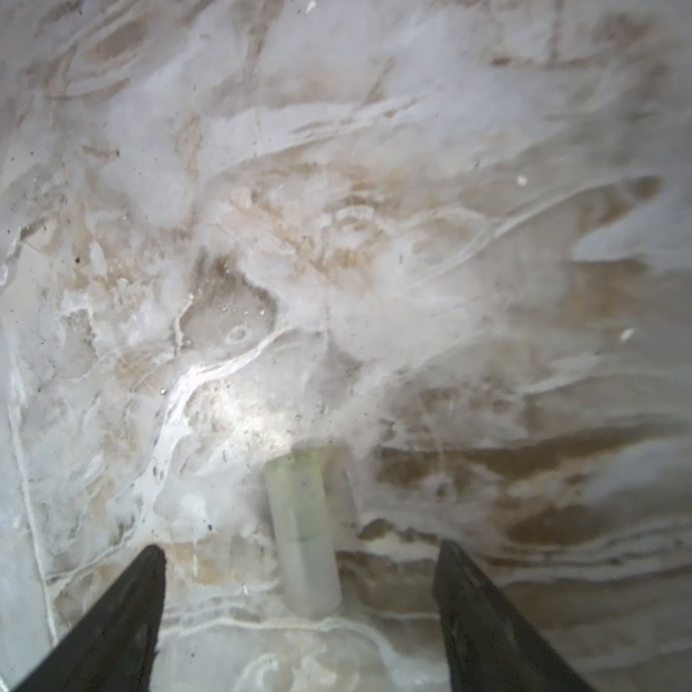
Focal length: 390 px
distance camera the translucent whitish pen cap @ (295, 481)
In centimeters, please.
11.5 cm
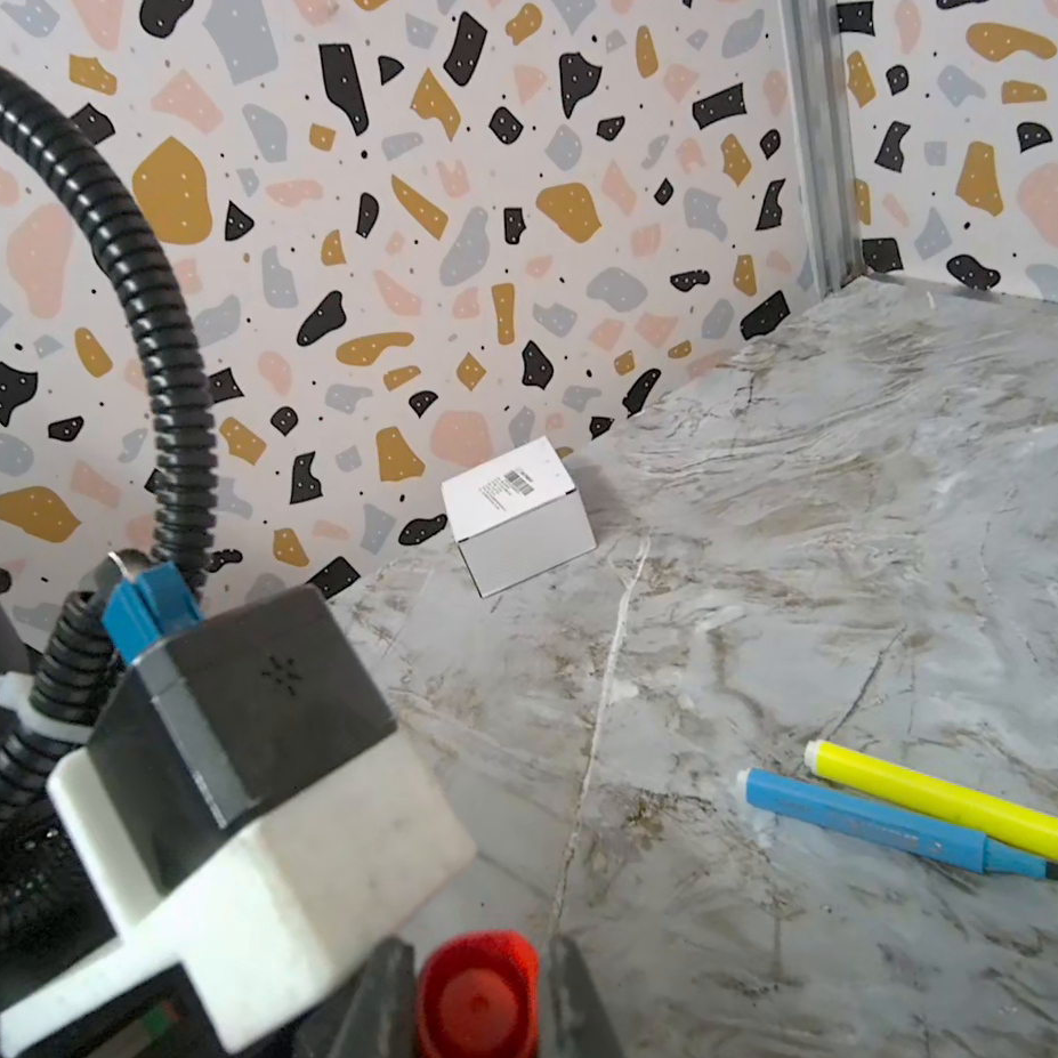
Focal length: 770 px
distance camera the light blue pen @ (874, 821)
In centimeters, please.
32.0 cm
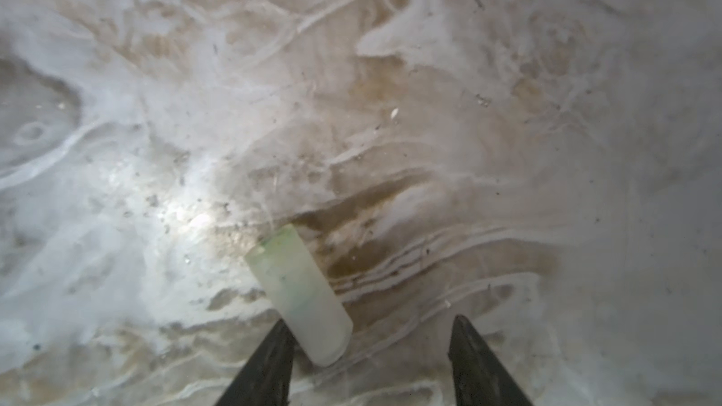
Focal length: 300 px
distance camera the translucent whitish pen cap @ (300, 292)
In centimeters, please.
9.3 cm
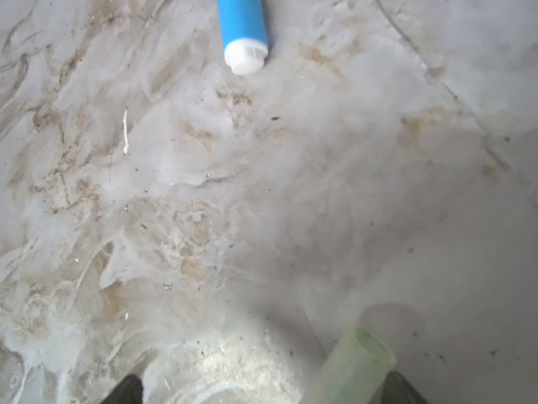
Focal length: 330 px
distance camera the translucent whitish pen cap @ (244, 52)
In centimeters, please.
11.1 cm
